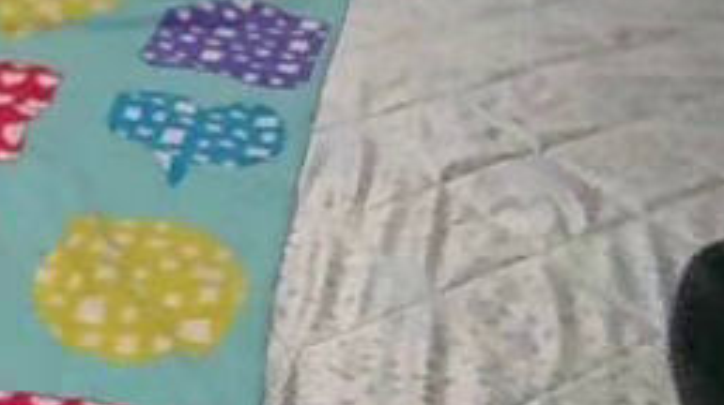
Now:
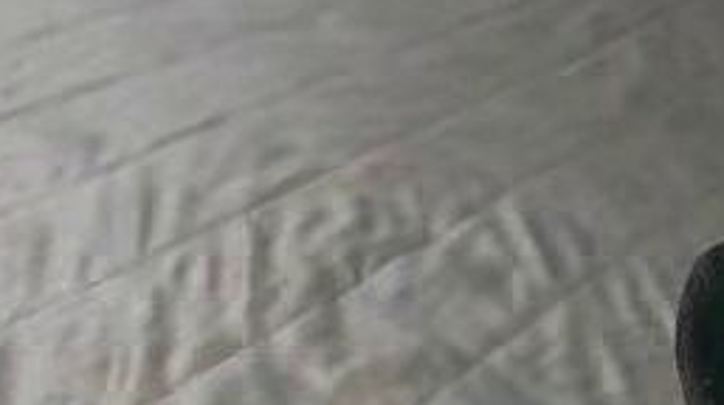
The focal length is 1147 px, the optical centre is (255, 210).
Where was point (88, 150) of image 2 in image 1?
[587, 203]
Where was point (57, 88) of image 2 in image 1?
[539, 134]
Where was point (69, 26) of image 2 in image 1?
[534, 69]
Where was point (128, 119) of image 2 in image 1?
[618, 173]
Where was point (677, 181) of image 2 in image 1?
out of view
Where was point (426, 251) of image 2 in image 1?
out of view
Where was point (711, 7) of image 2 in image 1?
out of view
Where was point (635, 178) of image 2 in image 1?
out of view
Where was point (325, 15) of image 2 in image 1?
out of view
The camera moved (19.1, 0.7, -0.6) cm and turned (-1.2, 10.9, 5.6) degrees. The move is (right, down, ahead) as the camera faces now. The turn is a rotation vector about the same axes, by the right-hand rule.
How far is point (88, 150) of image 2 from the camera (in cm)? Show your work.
Match in image 1: (587, 203)
Lens distortion: small
Corrected for the turn = (587, 203) rotated by (1.2, -10.9, -5.6) degrees = (357, 159)
Parallax in x = 357 − 88 = 269 px
Pixels from centre = 357 − 255 = 102 px
Depth = (focal length × move right − pixels from centre × move ahead) / parallax = (1147 × 19.1 − 102 × (-0.6)) / 269 = (21907.7 − (-61.2)) / 269 = 21968.9 / 269 = 81.7 cm
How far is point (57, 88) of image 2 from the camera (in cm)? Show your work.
Match in image 1: (539, 134)
Lens distortion: small
Corrected for the turn = (539, 134) rotated by (1.2, -10.9, -5.6) degrees = (306, 96)
Parallax in x = 306 − 57 = 249 px
Pixels from centre = 306 − 255 = 51 px
Depth = (focal length × move right − pixels from centre × move ahead) / parallax = (1147 × 19.1 − 51 × (-0.6)) / 249 = (21907.7 − (-30.6)) / 249 = 21938.3 / 249 = 88.1 cm
